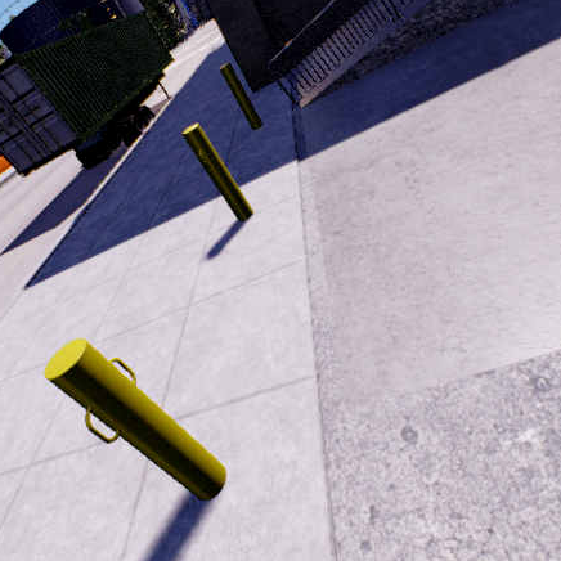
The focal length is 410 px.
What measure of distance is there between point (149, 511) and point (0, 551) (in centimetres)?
124

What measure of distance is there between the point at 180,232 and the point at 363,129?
2.75 m

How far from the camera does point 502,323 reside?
2.38 meters

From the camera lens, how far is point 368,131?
16.6 ft

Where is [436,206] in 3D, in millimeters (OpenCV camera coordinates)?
(1284, -622, 3378)

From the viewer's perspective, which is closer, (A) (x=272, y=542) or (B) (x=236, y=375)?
(A) (x=272, y=542)

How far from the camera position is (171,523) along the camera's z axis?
7.98 ft

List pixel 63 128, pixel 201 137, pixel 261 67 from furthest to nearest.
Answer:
1. pixel 63 128
2. pixel 261 67
3. pixel 201 137

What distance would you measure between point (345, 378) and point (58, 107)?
10796mm

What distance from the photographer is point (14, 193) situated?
1989 cm

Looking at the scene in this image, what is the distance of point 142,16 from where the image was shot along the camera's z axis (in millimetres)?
17292

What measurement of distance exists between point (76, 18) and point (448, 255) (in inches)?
2373

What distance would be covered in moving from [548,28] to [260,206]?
4063mm

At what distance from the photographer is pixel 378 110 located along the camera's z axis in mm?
5402

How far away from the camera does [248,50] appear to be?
9106 millimetres

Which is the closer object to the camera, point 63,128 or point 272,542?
point 272,542

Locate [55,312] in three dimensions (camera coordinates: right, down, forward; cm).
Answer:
(-300, 40, 548)

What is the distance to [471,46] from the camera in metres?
5.48

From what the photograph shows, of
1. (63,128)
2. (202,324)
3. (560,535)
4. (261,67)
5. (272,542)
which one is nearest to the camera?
(560,535)

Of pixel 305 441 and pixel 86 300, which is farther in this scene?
pixel 86 300

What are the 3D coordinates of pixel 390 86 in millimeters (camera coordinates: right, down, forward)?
(1603, -2843, 5819)

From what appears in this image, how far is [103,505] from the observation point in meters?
2.76

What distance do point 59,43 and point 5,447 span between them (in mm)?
11616
